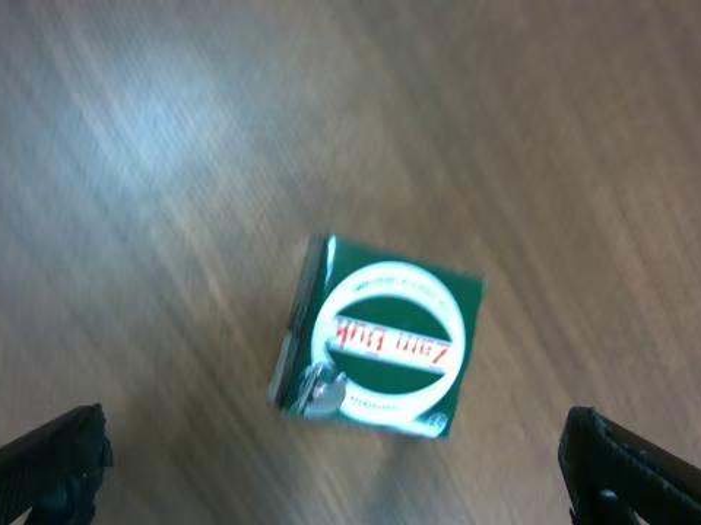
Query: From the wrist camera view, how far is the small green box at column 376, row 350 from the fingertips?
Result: I'd put it at 7.4 centimeters.
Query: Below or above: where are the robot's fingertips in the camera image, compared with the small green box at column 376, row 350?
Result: The robot's fingertips appear below the small green box at column 376, row 350 in the camera image.
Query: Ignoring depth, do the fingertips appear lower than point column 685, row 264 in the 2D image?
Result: Yes.
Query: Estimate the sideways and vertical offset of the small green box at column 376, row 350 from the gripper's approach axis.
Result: The gripper should go 1.4 centimeters right and 2.9 centimeters down.
